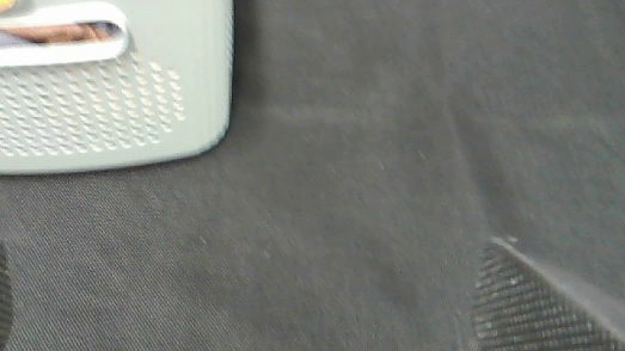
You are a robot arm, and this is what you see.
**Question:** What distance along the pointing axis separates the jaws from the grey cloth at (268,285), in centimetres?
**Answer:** That'd be 22.3 cm.

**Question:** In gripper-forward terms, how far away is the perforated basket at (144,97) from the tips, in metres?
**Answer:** About 0.270 m along the axis.

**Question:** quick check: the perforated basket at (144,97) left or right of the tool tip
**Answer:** Confirmed: left.

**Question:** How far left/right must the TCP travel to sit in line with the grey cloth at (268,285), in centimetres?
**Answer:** 1.8 cm to the right or so.

